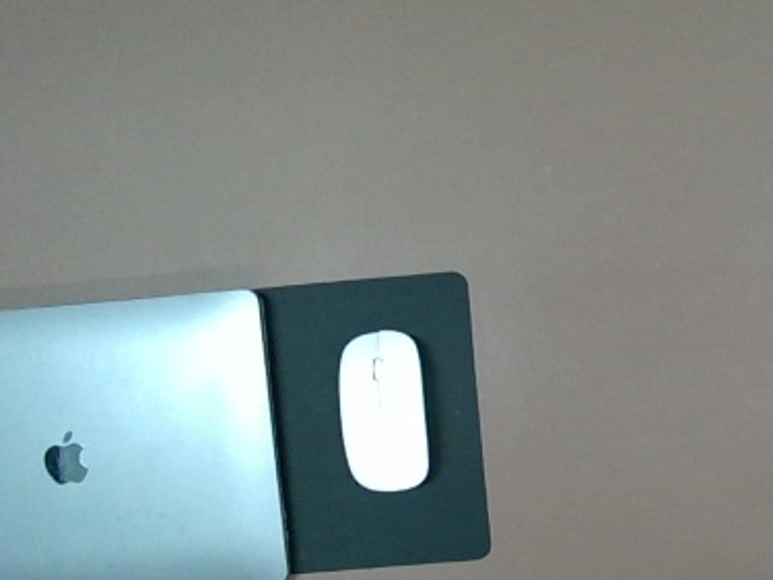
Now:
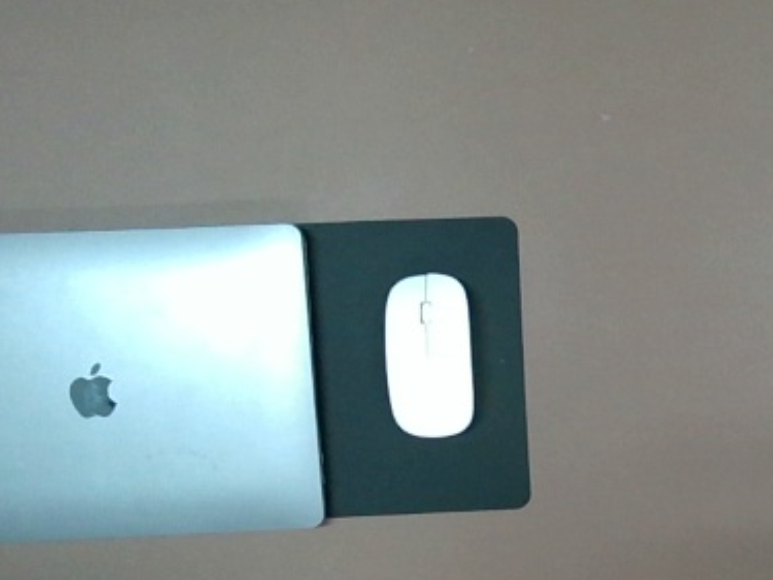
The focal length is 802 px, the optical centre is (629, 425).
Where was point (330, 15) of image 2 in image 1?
[282, 89]
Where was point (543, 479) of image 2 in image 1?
[503, 528]
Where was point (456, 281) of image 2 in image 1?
[408, 337]
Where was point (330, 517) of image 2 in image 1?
[294, 573]
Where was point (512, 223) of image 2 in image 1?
[462, 278]
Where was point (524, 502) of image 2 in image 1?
[485, 552]
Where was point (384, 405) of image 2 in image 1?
[342, 461]
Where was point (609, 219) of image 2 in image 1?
[557, 268]
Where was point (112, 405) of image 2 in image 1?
[84, 471]
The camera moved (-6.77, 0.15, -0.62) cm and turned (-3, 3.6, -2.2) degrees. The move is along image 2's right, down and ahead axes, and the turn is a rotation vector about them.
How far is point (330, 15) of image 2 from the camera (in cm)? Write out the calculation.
Same point in image 1: (282, 89)
Lens distortion: small
Corrected for the turn = (282, 89) rotated by (3, -3.6, 2.2) degrees = (226, 12)
Parallax in x = 226 - 330 = -104 px
Pixels from centre = 226 - 629 = -403 px
Depth = (focal length × move right - pixels from centre × move ahead) / parallax = (802 × (-6.77) - (-403) × (-0.62)) / (-104) = (-5429.54 - 249.86) / (-104) = -5679.4 / (-104) = 54.6 cm
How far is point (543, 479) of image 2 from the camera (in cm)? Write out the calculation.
Same point in image 1: (503, 528)
Lens distortion: small
Corrected for the turn = (503, 528) rotated by (3, -3.6, 2.2) degrees = (448, 481)
Parallax in x = 448 - 543 = -95 px
Pixels from centre = 448 - 629 = -181 px
Depth = (focal length × move right - pixels from centre × move ahead) / parallax = (802 × (-6.77) - (-181) × (-0.62)) / (-95) = (-5429.54 - 112.22) / (-95) = -5541.76 / (-95) = 58.3 cm
